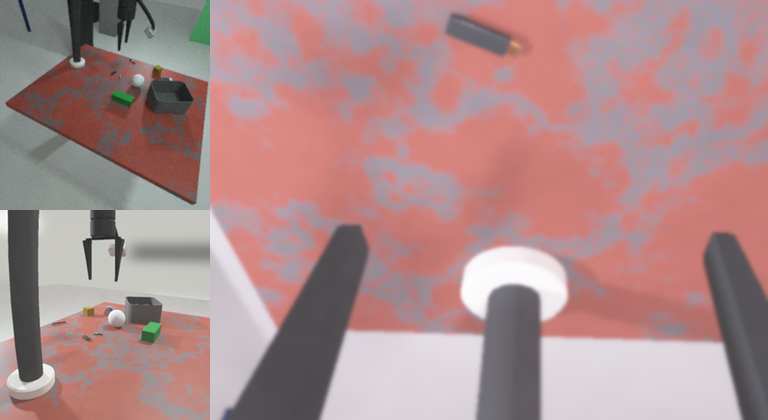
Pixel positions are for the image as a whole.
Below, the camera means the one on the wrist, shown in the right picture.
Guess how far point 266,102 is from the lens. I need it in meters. Approx. 0.341 meters.
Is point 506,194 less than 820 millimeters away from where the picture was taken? Yes.
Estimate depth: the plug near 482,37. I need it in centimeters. Approx. 28.6 centimeters.
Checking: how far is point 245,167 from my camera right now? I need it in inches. Approx. 15.2 inches.
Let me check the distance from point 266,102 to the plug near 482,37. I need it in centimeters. Approx. 15.0 centimeters.
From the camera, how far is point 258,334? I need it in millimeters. Approx. 1860 millimeters.
